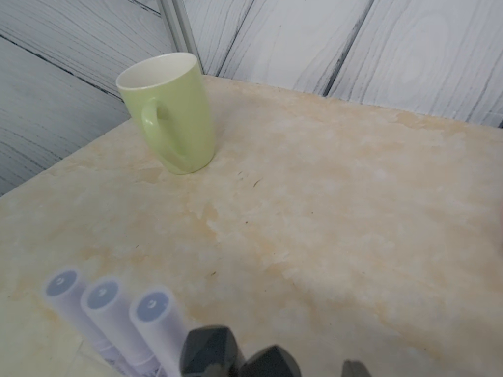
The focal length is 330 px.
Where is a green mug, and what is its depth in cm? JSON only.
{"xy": [178, 118], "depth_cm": 31.1}
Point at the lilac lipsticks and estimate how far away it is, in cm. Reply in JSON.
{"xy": [104, 316], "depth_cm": 12.3}
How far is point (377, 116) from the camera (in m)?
0.38
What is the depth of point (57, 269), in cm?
28.5
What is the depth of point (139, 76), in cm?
33.2
